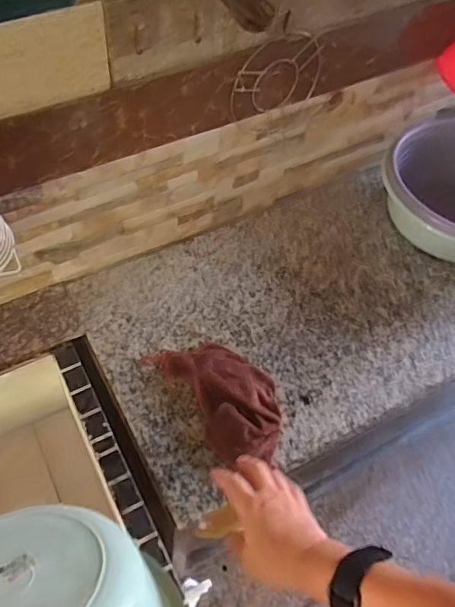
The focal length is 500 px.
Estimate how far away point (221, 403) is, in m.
0.68
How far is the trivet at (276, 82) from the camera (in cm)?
72.5
